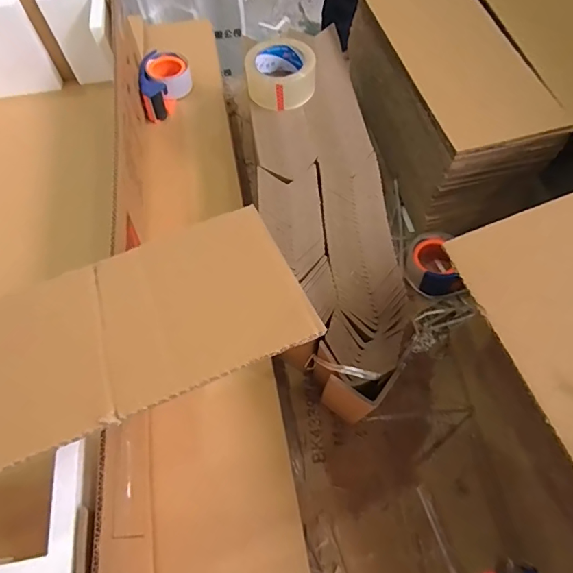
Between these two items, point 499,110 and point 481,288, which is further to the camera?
point 499,110

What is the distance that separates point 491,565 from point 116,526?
0.445 metres

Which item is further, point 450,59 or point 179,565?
point 450,59

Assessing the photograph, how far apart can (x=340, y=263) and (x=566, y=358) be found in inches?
10.90

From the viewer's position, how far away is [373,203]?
0.596m

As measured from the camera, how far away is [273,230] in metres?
0.584

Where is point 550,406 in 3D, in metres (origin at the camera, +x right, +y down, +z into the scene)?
(0.202, 0.092, 0.337)

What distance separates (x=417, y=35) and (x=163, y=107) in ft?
1.643

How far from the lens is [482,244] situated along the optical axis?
1.327 feet

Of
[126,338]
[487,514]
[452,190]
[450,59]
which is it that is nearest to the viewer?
[126,338]

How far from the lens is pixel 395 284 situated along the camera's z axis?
0.540 metres

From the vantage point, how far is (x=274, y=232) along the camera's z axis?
1.919ft

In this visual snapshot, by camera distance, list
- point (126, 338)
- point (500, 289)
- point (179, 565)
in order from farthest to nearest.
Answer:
point (179, 565)
point (500, 289)
point (126, 338)

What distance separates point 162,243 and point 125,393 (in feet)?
0.470

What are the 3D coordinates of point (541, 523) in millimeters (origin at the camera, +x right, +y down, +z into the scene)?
(289, 268, 497)

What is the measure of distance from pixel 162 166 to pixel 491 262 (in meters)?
0.606

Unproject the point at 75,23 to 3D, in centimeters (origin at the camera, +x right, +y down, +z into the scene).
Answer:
(-38.5, -48.1, 80.4)

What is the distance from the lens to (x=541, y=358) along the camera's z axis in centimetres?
34.9

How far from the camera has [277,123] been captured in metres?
0.695

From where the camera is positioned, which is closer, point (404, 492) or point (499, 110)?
point (404, 492)

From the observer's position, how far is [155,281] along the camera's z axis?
1.228 feet

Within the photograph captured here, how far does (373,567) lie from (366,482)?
0.096 meters

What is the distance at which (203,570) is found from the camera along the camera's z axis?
0.502m
